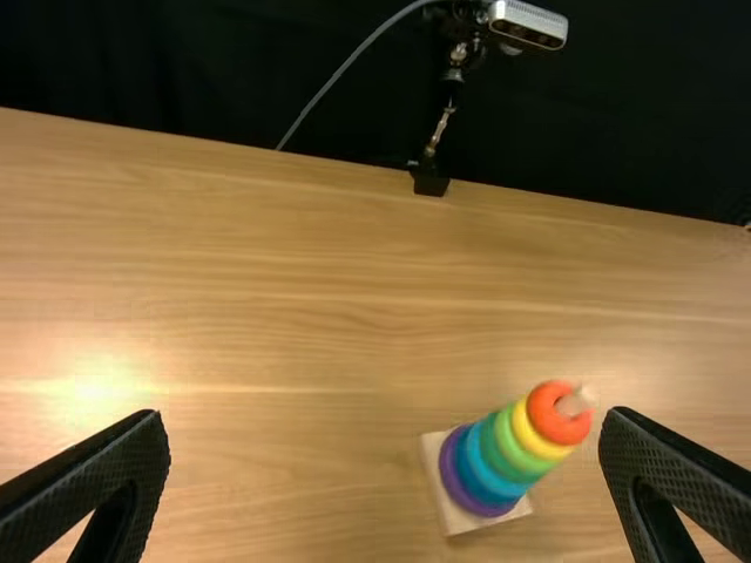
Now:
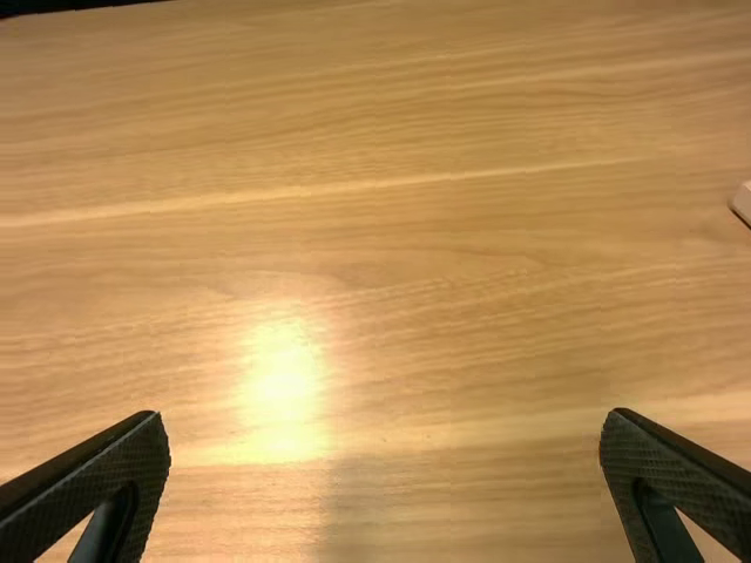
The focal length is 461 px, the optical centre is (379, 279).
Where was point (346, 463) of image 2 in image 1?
out of view
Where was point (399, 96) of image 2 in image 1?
[231, 297]
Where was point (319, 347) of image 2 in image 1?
hidden
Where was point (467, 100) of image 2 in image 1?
[281, 312]
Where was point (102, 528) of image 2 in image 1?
on the gripper
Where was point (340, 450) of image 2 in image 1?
out of view
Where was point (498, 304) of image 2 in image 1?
[255, 508]
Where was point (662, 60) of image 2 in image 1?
[420, 299]
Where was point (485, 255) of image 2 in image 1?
[257, 465]
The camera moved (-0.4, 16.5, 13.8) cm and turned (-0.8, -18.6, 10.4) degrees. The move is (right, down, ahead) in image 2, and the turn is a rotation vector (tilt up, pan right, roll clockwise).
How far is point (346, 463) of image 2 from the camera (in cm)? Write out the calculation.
In image 1: out of view, so can't triangulate
Estimated depth ≈ 18.4 cm
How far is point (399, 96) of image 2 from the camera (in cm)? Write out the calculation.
In image 1: (231, 297)
Lens distortion: small
With the camera's turn undone = (231, 297) rotated by (0.8, 18.6, -10.4) degrees = (389, 302)
Shift in y = 302 - 96 = 206 px
Pixels from centre = 302 - 279 = 23 px
Depth = (focal length * move down - pixels from centre * move ahead) / shift = (461 * 16.5 - 23 * 13.8) / 206 = (7606.5 - 317.4) / 206 = 7289.1 / 206 = 35.4 cm
